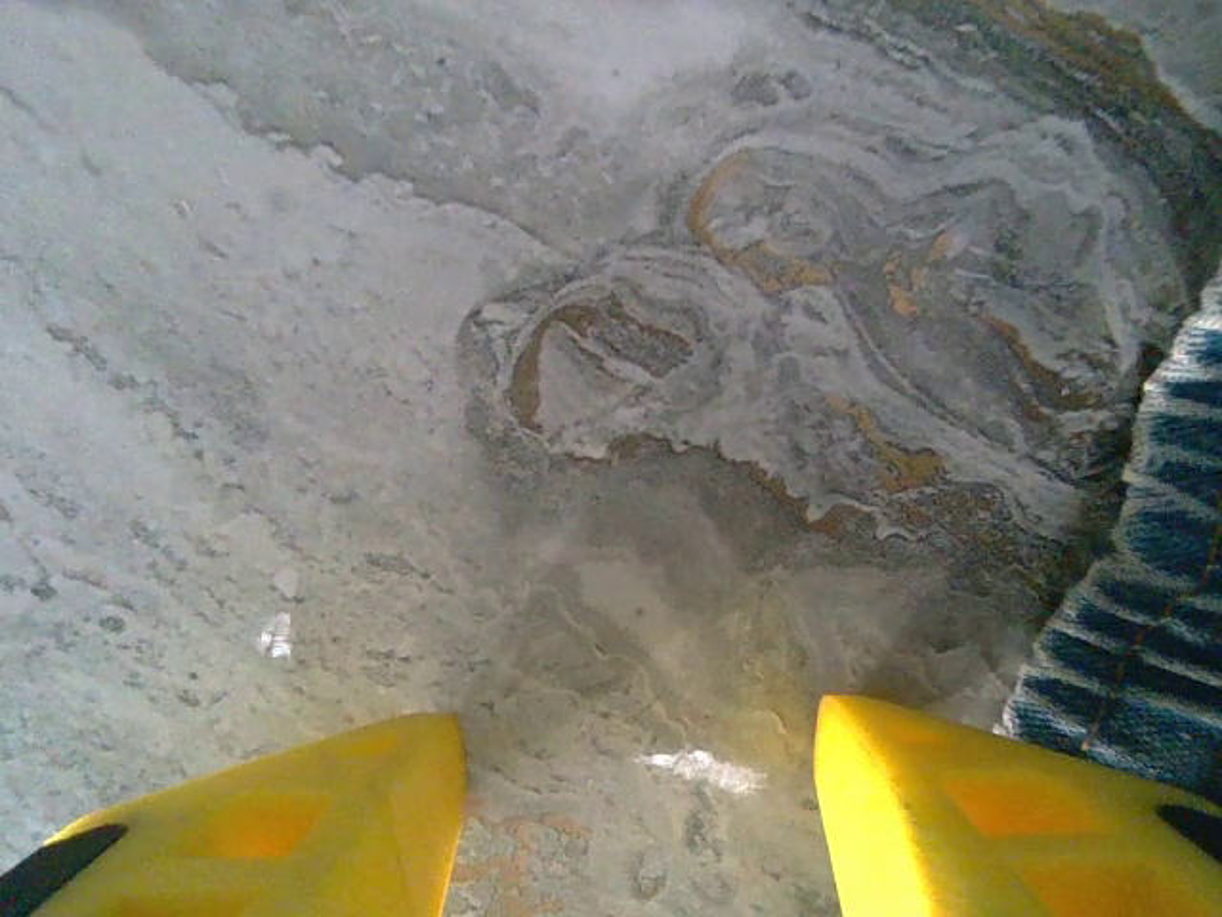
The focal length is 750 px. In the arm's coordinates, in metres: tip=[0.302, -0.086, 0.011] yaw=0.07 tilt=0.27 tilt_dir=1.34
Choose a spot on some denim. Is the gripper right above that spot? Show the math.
Denim: pixel (1117, 688)
Spot straight below the gripper: (630, 741)
Offset right in the image ≈ 0.054 m
Offset up in the image ≈ 0.010 m
Image right, in the arm's axes = (cos(yaw), sin(yaw)) = (cos(0.07), sin(0.07)) = (0.998, 0.070)
Image up, in the arm's axes = (-sin(yaw), cos(yaw)) = (-0.070, 0.998)
Move = offset right * image right + offset up * image up = 0.054 * (0.998, 0.070) + 0.010 * (-0.070, 0.998) = (0.053, 0.014) m
Target = tip + move = (0.302, -0.086) + (0.053, 0.014) = (0.355, -0.072) m
Distance to move = sqrt(0.053^2 + 0.014^2) = 0.055 m
Lined up (within 0.02 m)? 0.055 >= 0.02, so no
